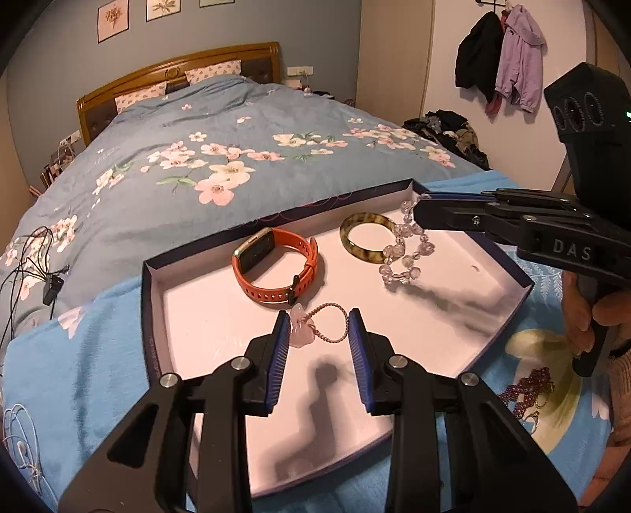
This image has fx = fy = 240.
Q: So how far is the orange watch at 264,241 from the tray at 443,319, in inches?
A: 6.4 in
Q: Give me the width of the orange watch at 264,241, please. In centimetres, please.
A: 6.6 cm
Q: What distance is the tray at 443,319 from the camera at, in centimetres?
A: 17.2 cm
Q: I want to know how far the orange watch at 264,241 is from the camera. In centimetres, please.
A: 19.9 cm
